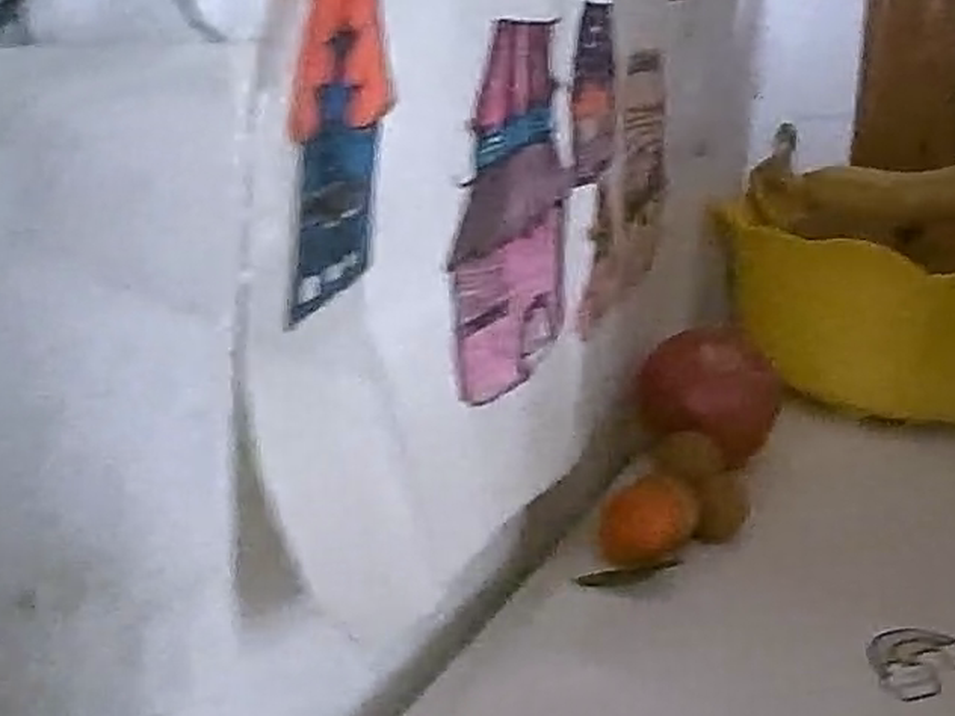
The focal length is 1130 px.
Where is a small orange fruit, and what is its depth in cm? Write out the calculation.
Pixel: (656, 511)
Opposite edges: (600, 521), (698, 521)
Apparent size = 698 - 600 = 98 px
True size ≈ 3.7 cm
Depth = focal length · true size / apparent size = 1130 · 3.7 / 98 = 42.7 cm
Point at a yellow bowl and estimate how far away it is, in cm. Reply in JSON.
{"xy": [857, 328], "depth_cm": 56.5}
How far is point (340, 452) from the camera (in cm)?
26.0
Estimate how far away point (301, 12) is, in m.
0.21
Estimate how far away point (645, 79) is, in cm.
44.1
